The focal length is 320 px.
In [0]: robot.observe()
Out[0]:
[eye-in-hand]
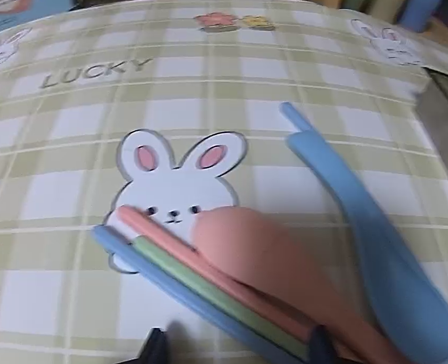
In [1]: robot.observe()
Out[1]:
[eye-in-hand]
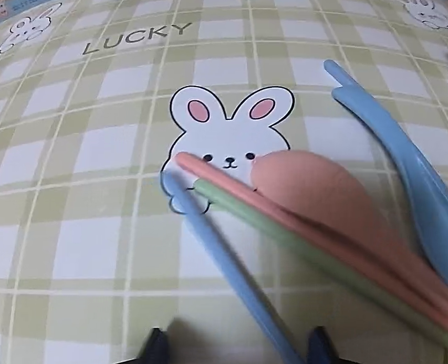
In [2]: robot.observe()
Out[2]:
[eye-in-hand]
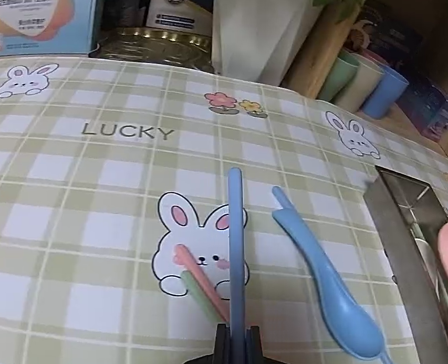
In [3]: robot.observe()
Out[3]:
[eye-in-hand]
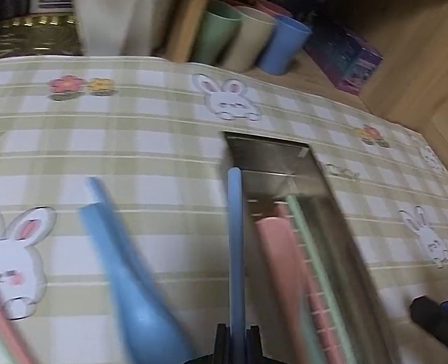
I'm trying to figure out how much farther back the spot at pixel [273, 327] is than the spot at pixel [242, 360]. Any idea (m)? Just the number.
0.088
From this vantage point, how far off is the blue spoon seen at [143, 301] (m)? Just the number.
0.188
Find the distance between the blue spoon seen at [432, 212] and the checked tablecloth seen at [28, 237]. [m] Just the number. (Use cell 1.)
0.208
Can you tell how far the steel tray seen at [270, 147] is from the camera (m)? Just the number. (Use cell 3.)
0.309
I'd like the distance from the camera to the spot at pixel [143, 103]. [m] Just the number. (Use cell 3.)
0.351
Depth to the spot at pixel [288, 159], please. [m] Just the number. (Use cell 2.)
0.352
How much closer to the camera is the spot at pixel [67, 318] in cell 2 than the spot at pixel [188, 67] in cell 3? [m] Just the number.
0.257
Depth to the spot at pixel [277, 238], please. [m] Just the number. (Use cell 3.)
0.235
